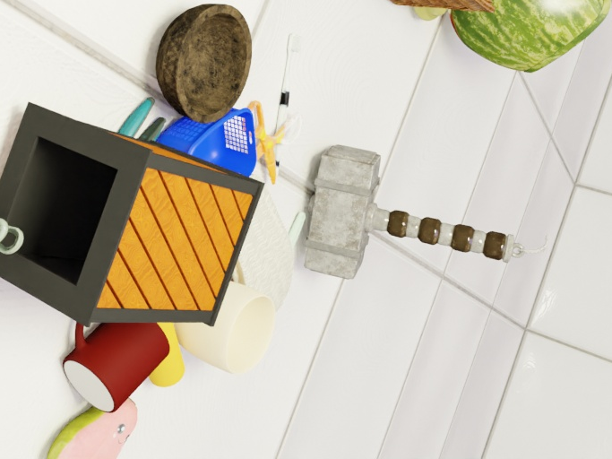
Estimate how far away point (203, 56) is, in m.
0.809
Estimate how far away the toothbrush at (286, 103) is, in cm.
104.5
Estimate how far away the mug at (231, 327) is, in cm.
96.8
